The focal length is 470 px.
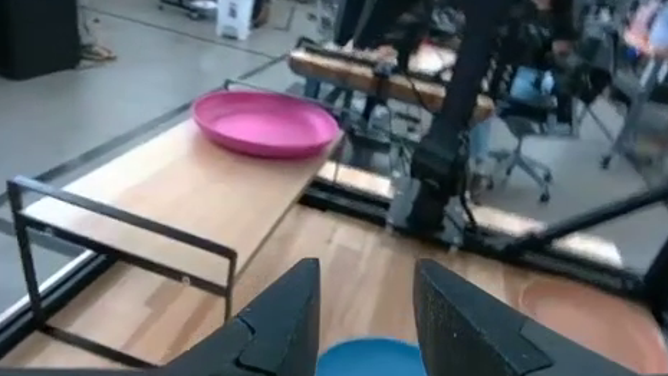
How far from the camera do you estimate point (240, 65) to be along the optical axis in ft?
14.951

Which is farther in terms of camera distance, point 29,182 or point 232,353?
point 29,182

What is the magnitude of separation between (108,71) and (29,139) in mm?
1380

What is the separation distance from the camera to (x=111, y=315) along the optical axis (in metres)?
0.502

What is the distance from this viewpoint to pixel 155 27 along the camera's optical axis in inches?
200.46

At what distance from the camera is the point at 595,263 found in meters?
0.778

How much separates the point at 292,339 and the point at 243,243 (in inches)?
14.19

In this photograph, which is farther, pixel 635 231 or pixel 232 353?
pixel 635 231

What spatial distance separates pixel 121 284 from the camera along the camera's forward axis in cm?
54.4

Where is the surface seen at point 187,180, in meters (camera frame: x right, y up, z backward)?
(-0.157, 0.008, -0.497)

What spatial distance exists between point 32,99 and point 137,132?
2.666ft

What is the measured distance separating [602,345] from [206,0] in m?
5.932

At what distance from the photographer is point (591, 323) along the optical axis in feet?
2.132

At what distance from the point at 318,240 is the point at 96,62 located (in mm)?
3860

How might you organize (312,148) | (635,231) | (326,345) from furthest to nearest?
1. (635,231)
2. (312,148)
3. (326,345)

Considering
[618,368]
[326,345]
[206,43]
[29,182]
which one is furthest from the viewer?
[206,43]

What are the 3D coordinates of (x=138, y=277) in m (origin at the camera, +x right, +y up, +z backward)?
(-0.238, -0.109, -0.560)

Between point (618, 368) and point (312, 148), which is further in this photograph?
point (312, 148)

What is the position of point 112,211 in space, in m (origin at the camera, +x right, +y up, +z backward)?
(-0.175, -0.019, -0.364)

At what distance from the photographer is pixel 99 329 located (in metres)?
0.481

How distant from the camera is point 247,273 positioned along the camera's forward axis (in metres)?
0.610

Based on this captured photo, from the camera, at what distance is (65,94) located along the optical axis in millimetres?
3192

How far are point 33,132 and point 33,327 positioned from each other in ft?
8.673
